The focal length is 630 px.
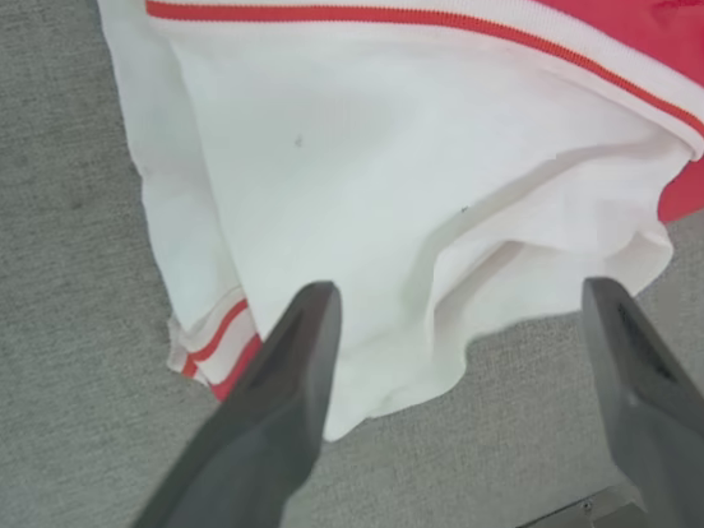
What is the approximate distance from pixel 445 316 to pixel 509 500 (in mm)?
110

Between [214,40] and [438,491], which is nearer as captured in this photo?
[214,40]

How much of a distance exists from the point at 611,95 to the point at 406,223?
0.08m

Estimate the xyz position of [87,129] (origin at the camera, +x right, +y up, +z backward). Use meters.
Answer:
(-0.071, 0.037, -0.185)

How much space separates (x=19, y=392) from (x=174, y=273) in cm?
5.9

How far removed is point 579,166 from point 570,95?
0.073 ft

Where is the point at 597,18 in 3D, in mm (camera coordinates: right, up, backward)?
(76, 77, -181)

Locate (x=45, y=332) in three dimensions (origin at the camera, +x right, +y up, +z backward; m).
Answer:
(-0.086, -0.019, -0.196)

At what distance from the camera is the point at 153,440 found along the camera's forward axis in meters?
0.21

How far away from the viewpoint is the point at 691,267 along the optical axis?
24.4 cm

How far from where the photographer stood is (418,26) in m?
0.17

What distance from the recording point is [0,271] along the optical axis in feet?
0.62

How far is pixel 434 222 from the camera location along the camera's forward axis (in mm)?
184

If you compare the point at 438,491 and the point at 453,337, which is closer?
the point at 453,337

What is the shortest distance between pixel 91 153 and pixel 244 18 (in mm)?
58

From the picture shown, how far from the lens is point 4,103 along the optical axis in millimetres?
180

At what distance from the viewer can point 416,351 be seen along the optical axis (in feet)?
0.64

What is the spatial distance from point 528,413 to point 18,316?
0.579 feet

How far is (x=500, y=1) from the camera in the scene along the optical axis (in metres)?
0.17

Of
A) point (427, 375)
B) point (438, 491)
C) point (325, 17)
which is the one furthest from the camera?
point (438, 491)

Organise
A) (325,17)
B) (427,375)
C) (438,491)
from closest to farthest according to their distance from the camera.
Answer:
(325,17)
(427,375)
(438,491)

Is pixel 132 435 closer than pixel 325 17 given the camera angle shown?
No

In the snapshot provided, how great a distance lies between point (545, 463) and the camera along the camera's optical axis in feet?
0.84
